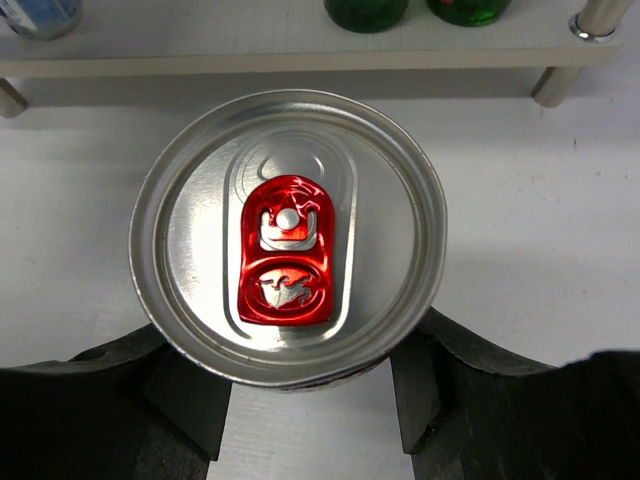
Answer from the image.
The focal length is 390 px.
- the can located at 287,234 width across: 6.7 centimeters
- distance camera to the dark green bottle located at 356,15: 25.9 centimeters
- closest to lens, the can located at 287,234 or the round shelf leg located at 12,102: the can
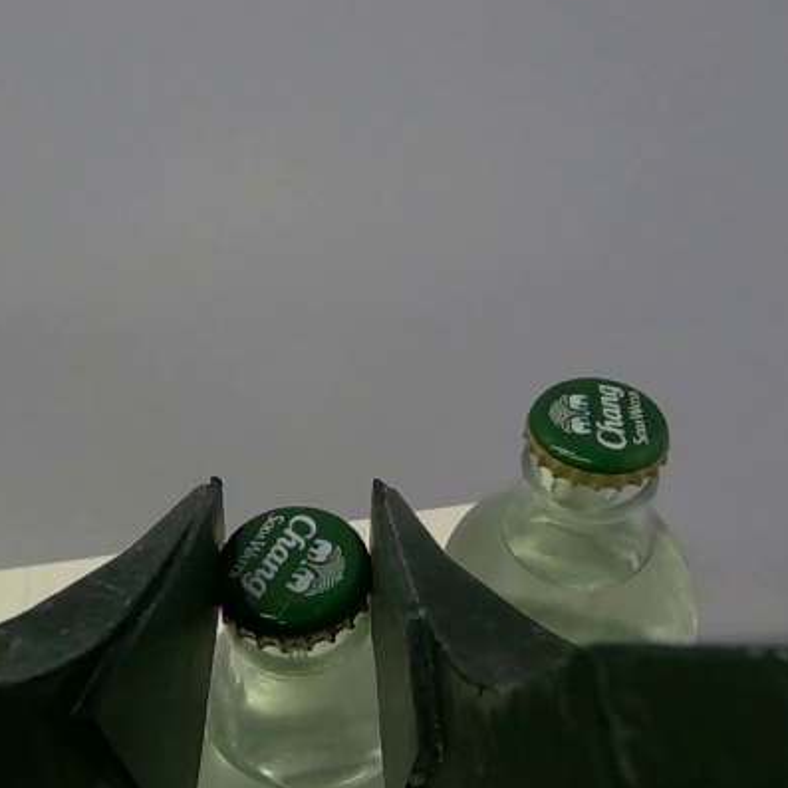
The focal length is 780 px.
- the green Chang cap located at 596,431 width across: 2.7 centimeters
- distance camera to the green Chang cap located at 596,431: 15.2 centimeters
